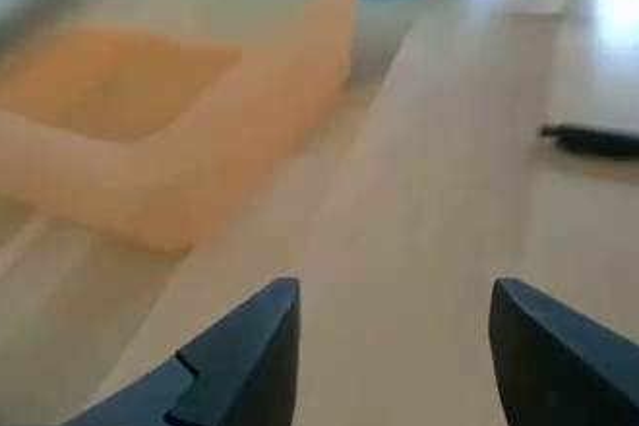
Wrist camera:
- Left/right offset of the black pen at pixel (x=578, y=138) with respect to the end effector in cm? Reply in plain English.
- Laterally, the black pen lies away from the gripper tips by 10.4 centimeters right.
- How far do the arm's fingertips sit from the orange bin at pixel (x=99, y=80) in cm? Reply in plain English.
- Distance from the fingertips to the orange bin: 36.0 centimeters.
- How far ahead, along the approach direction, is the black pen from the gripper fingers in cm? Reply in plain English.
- The black pen lies ahead of the gripper tips, along the gripper axis, by 19.9 centimeters.
